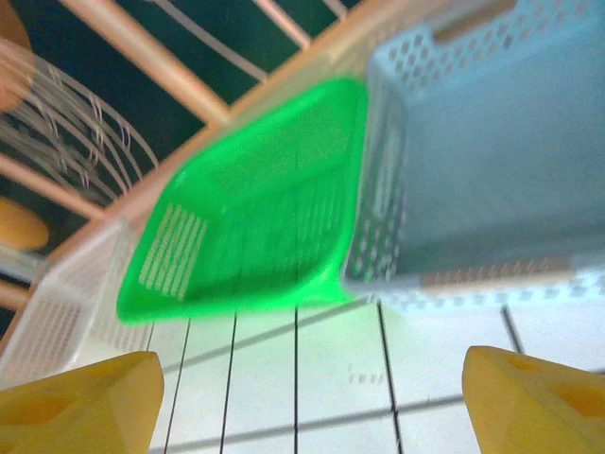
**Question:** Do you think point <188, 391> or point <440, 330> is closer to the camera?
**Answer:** Point <440, 330>.

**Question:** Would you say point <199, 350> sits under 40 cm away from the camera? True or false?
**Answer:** False.

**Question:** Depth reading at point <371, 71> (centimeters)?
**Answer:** Roughly 40.2 cm.

